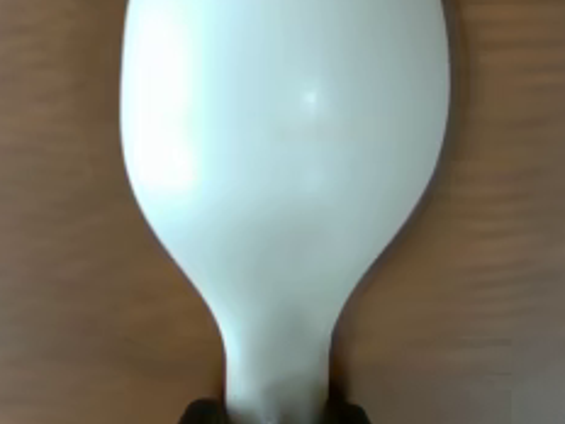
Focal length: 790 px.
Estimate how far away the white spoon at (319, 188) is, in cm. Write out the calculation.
True size ≈ 3.1 cm
Edge pixels: (132, 188), (424, 188)
Apparent size = 424 - 132 = 292 px
Distance = focal length * true size / apparent size = 790 * 3.1 / 292 = 8.4 cm
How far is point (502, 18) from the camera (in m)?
0.082
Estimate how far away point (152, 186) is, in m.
0.082
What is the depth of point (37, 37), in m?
0.084
